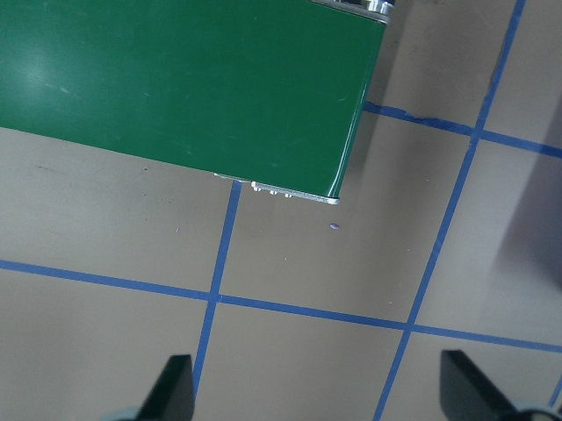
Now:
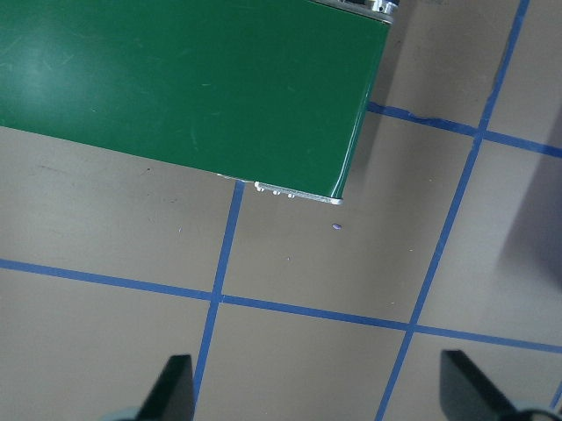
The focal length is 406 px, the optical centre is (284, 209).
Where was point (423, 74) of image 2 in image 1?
[420, 74]
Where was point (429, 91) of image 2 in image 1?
[426, 91]
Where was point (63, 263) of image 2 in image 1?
[61, 263]
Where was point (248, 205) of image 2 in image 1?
[246, 205]
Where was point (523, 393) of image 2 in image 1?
[523, 393]
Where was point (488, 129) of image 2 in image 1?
[485, 128]
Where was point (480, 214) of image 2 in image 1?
[478, 213]
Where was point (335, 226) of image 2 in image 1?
[332, 226]
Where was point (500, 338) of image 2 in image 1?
[499, 337]
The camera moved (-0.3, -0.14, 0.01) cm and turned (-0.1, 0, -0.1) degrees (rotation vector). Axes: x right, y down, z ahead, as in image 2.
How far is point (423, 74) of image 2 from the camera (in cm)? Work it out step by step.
Match in image 1: (420, 74)
Lens distortion: small
Corrected for the turn = (420, 74) rotated by (0.1, 0, 0.1) degrees = (420, 73)
Disparity in x = 420 - 423 = -3 px, too small to triangulate
Depth by eye ~ 40.8 cm
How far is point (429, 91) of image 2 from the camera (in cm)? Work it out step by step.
Match in image 1: (426, 91)
Lens distortion: small
Corrected for the turn = (426, 91) rotated by (0.1, 0, 0.1) degrees = (426, 90)
Disparity in x = 426 - 429 = -3 px, too small to triangulate
Depth by eye ~ 41.3 cm
